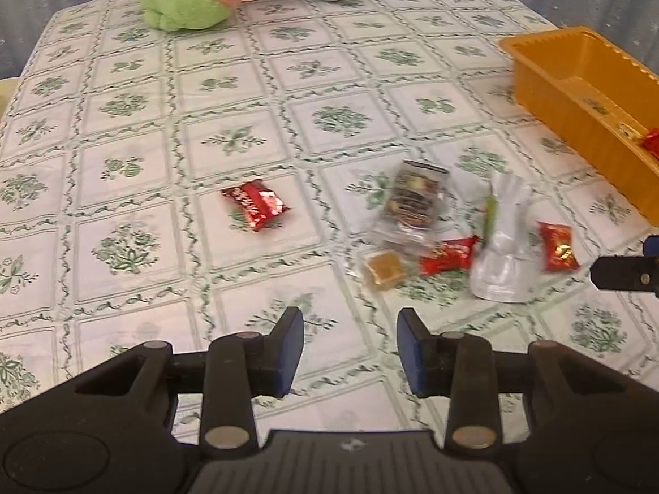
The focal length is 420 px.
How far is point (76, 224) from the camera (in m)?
0.28
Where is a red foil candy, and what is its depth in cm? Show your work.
Position in the image: (260, 204)
Endpoints: (242, 210), (269, 188)
Apparent size = sqrt((269 - 242)^2 + (210 - 188)^2) = 35 px
True size ≈ 2.6 cm
Depth = focal length * true size / apparent size = 420 * 2.6 / 35 = 31.2 cm
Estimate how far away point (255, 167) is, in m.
0.34
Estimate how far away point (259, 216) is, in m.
0.29
